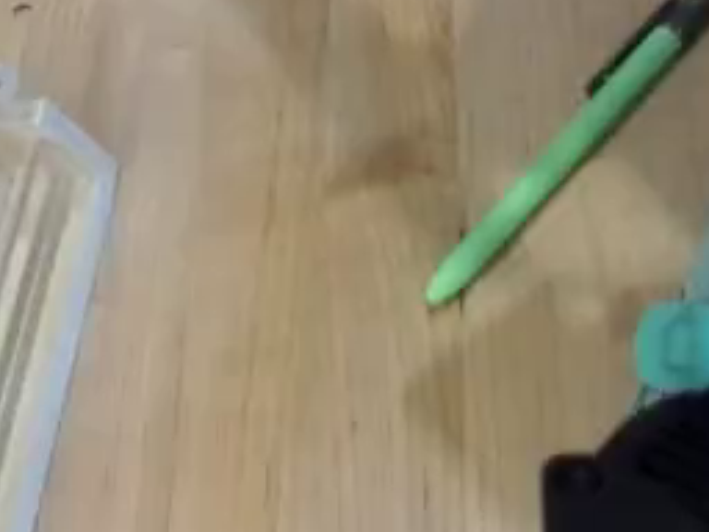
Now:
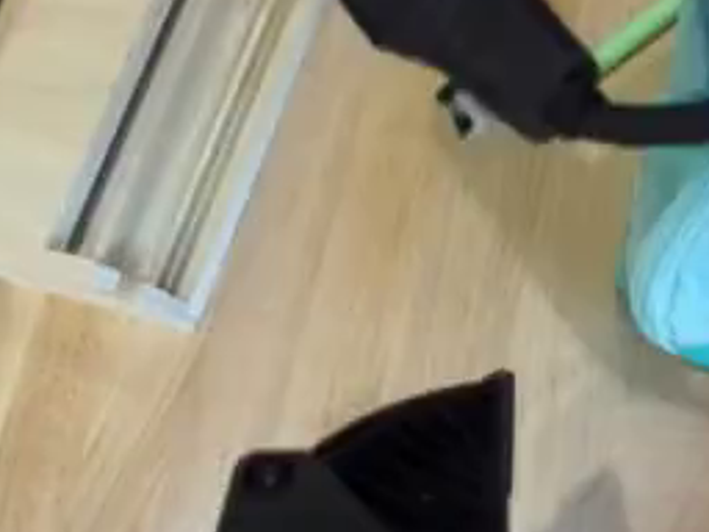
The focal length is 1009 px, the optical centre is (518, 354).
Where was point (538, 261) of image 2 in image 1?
[481, 511]
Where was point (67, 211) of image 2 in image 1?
out of view
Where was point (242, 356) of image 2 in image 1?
out of view
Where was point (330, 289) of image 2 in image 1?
out of view
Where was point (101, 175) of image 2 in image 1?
out of view
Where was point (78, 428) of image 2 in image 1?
out of view
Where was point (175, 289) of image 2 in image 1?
out of view
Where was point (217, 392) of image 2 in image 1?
out of view
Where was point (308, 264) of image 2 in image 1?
out of view
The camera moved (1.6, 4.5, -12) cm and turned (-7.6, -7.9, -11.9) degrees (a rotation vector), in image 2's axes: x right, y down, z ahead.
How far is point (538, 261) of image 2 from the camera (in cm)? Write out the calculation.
Match in image 1: (481, 511)
Lens distortion: small
With the camera's turn undone = (481, 511) rotated by (7.6, 7.9, 11.9) degrees = (602, 380)
Shift in y = 380 − 261 = 119 px
Pixels from centre = 380 − 354 = 26 px
Depth = (focal length × move down − pixels from centre × move ahead) ÷ shift = (1009 × 4.5 − 26 × (-12)) ÷ 119 = (4540.5 − (-312)) ÷ 119 = 4852.5 ÷ 119 = 40.8 cm
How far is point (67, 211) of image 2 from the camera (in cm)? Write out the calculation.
Match in image 1: out of view, so can't triangulate
Estimated depth ≈ 40.6 cm
